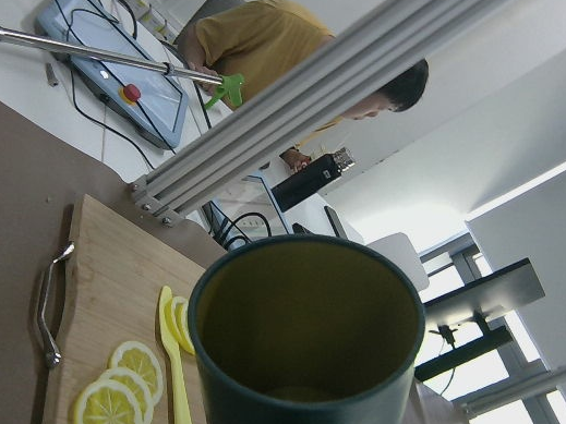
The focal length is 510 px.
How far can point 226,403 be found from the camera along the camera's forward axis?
0.142m

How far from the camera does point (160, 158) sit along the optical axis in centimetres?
90.9

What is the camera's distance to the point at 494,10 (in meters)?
0.478

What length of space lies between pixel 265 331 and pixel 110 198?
389mm

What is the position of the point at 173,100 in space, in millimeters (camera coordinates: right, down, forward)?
(-218, -222, 1011)

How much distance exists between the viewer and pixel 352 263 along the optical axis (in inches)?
7.30

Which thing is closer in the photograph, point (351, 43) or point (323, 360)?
point (323, 360)

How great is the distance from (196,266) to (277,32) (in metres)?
0.961

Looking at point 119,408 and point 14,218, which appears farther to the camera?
point 14,218

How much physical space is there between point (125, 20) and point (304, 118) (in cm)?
72.6

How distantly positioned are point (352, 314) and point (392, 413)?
0.053 metres

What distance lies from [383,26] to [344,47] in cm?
4.0

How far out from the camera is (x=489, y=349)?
1.178 metres

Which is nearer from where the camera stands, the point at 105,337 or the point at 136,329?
the point at 105,337

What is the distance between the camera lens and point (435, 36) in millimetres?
486

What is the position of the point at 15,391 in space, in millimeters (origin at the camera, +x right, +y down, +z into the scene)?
(-185, 124, 347)

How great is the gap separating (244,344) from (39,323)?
0.829 ft

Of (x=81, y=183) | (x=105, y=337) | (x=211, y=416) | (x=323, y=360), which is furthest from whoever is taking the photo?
(x=81, y=183)

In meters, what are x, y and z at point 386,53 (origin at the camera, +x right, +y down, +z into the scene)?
(0.100, -0.152, 0.491)

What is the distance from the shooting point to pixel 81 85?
0.808 m

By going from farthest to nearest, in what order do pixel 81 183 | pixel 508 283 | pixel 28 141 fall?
pixel 508 283
pixel 81 183
pixel 28 141

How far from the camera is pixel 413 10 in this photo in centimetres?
46.2

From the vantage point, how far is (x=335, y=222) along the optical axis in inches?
65.81
